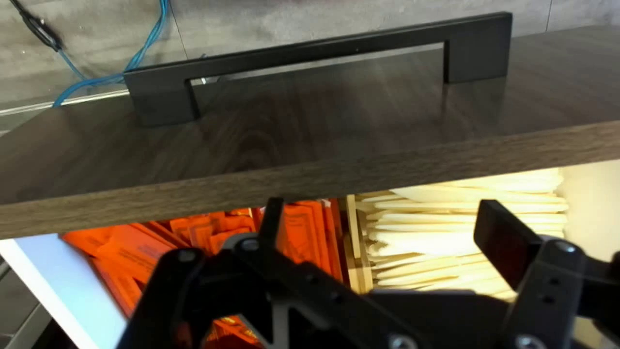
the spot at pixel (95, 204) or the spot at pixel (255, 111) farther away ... spot at pixel (255, 111)
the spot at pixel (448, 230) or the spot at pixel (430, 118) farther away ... spot at pixel (448, 230)
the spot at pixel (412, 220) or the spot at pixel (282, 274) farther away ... spot at pixel (412, 220)
